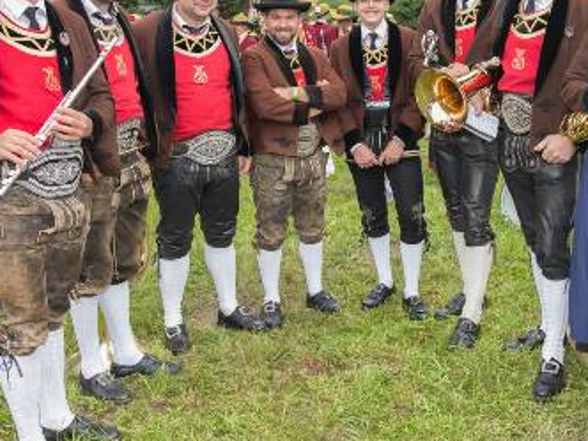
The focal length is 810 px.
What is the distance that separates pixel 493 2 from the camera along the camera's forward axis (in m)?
5.24

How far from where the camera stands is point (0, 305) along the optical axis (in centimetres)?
400

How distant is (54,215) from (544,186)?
276 cm

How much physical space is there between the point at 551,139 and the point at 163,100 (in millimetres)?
2506

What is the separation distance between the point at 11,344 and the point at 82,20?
167 cm

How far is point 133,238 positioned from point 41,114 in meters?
1.42

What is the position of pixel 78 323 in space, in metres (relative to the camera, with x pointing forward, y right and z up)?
(5.03, -1.28, -0.61)

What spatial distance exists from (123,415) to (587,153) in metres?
3.09

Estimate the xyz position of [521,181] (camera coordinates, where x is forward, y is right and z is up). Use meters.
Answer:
(5.03, 1.44, 0.25)

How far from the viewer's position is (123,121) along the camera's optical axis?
4929 millimetres

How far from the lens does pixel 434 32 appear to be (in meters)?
5.49

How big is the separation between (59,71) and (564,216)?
294 centimetres

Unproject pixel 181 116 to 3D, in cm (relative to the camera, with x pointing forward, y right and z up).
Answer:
(550, -75, 70)

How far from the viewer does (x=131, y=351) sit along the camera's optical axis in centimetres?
547

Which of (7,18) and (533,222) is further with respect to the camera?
(533,222)

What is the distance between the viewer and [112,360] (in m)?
5.49

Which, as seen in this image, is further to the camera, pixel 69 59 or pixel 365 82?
pixel 365 82

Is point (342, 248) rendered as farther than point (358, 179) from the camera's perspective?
Yes

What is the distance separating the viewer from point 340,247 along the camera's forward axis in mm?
8176

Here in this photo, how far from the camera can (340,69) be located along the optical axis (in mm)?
6246

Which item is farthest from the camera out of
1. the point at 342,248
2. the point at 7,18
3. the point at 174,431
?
the point at 342,248

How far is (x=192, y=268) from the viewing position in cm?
769

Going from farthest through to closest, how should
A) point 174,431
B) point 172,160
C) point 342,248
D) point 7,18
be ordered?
1. point 342,248
2. point 172,160
3. point 174,431
4. point 7,18
